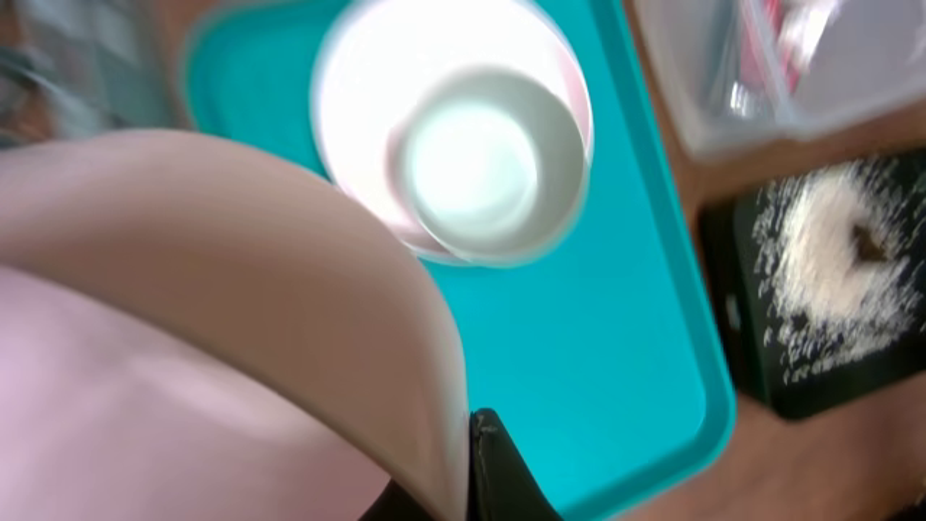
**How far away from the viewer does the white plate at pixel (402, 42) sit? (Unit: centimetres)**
31.1 centimetres

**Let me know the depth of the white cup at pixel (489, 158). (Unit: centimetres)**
32.9 centimetres

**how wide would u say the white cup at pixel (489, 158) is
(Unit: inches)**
5.2 inches

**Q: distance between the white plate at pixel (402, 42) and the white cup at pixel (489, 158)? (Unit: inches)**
3.8 inches

